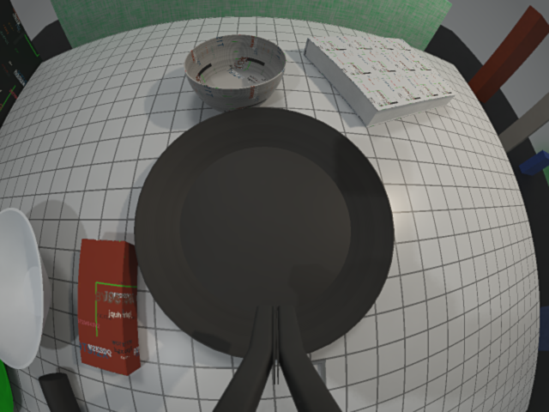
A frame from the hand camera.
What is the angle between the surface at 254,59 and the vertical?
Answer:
21°
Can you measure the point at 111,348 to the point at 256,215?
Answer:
0.16 m
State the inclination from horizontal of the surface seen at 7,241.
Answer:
48°
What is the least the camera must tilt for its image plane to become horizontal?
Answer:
21°
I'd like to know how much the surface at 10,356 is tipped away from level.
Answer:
48°
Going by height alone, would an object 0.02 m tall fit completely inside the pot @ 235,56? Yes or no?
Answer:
Yes
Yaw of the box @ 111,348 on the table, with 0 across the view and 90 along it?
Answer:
87°
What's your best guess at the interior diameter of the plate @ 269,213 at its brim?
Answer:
0.20 m
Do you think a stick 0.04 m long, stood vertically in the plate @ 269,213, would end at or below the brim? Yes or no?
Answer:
No
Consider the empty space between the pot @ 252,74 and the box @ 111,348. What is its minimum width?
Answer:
0.14 m
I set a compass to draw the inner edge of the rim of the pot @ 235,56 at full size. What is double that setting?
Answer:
0.10 m
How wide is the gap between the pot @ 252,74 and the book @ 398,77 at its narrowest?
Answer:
0.07 m
